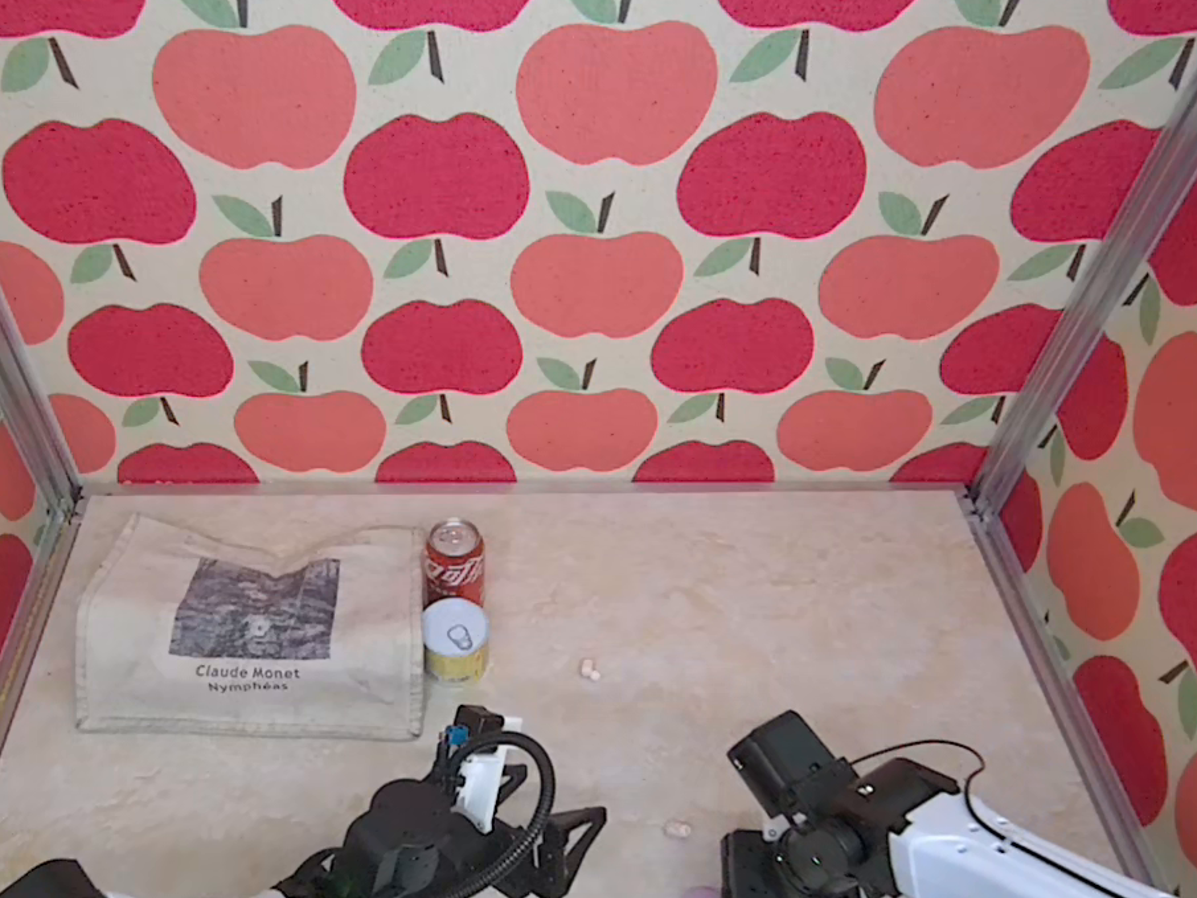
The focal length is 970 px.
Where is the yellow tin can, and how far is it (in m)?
(454, 631), 1.024 m
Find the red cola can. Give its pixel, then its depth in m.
(456, 549), 1.043 m
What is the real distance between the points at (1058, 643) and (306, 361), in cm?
93.9
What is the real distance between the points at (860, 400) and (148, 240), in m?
0.843
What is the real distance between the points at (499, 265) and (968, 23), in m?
0.483
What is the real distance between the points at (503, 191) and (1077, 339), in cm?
66.0
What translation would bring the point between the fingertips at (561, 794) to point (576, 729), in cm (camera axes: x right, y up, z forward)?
3.3, 2.6, 19.3
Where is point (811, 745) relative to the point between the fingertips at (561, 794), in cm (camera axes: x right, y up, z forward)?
17.1, 6.3, -12.3
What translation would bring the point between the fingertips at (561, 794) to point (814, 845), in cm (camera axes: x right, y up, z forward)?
15.2, 0.6, -18.3
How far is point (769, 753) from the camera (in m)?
0.713
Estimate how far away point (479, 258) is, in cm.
104.4
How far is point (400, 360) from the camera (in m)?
1.147
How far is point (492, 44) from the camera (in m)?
0.891
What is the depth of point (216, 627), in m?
1.005
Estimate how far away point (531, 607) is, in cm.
112.3
